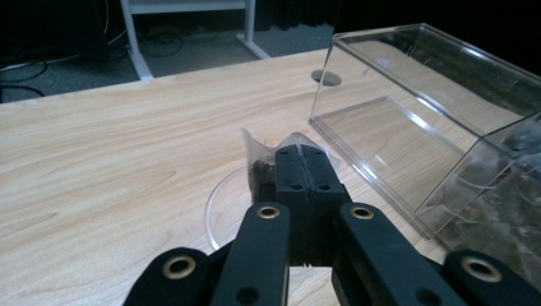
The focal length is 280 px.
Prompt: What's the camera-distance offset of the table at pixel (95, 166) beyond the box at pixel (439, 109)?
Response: 5.5 cm

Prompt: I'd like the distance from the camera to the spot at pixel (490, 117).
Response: 30.8 cm

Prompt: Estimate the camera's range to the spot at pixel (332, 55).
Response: 28.2 cm

